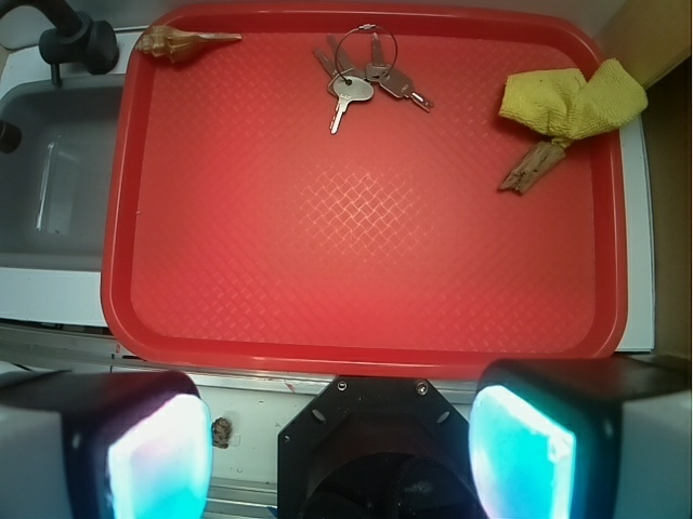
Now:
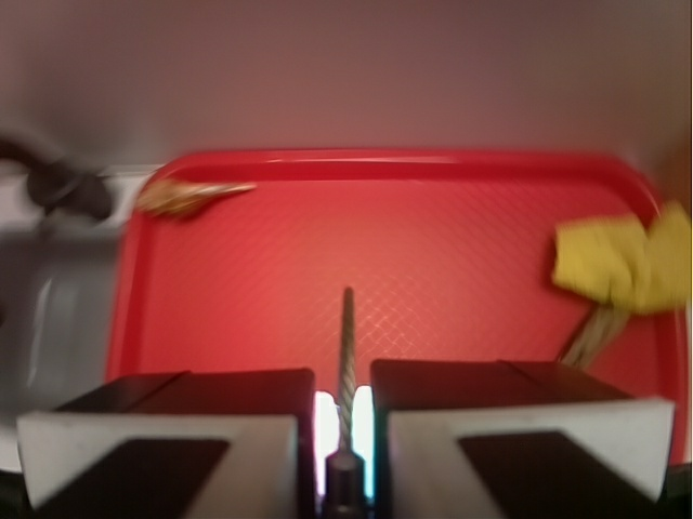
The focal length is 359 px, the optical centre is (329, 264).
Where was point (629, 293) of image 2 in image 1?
[564, 121]
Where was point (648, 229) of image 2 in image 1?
[589, 79]
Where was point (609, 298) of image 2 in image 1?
[547, 129]
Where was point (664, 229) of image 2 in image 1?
[601, 75]
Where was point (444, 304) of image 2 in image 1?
[405, 135]
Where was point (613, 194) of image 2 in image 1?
[562, 53]
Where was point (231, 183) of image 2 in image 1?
[221, 33]
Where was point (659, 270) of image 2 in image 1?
[592, 103]
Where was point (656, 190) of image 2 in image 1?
[600, 49]
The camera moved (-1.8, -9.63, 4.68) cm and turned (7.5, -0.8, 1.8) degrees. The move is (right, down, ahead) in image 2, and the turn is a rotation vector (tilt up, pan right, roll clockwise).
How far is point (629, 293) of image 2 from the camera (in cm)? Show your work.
Match in image 1: (564, 121)
Lens distortion: too large to triangulate
Depth by eye ≈ 21.7 cm
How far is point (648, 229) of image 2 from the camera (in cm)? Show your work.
Match in image 1: (589, 79)
Lens distortion: too large to triangulate
Depth by eye ≈ 23.9 cm
